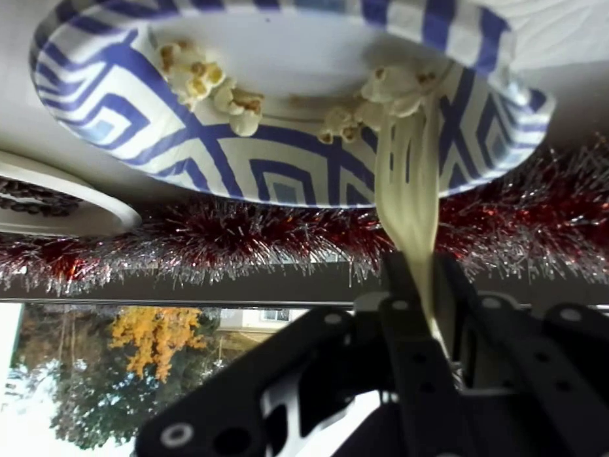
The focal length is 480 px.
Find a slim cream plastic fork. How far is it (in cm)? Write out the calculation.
Location: (405, 179)
Endpoints: (380, 220), (437, 219)
Size in pixels = sqrt((437 - 380)^2 + (220 - 219)^2) = 57 px
Real size: about 2.0 cm
Depth = focal length * real size / size in pixels = 480 * 2.0 / 57 = 16.8 cm
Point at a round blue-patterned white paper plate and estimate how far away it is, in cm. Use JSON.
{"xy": [301, 38], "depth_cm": 15.4}
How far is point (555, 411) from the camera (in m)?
0.081
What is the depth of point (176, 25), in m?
0.148
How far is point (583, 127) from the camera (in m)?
0.210
